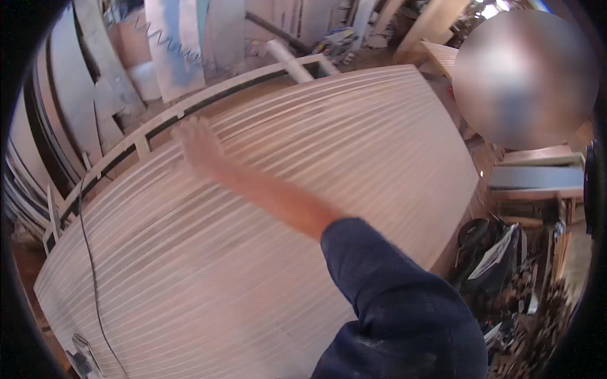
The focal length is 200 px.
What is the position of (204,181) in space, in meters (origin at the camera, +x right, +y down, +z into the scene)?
(-0.205, -0.018, 0.366)

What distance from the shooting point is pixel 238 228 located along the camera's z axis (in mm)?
399

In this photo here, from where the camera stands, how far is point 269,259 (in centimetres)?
40.8

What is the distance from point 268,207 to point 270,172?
0.261ft

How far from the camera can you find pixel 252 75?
549 mm

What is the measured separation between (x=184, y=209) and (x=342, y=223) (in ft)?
1.051

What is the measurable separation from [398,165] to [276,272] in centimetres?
45.9

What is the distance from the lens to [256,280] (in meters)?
0.393

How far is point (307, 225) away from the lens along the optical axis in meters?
0.441

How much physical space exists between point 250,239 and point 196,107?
0.433m

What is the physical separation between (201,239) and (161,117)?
385 mm

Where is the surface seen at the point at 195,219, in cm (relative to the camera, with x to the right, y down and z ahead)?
(-23.3, 6.4, 36.9)

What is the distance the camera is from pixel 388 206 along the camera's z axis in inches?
19.90

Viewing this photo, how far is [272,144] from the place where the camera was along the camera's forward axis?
45.2 centimetres

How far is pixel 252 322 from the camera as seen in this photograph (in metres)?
0.363

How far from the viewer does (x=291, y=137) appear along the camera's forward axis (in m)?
0.468

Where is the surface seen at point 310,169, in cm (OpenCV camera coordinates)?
(1.7, -5.1, 46.9)
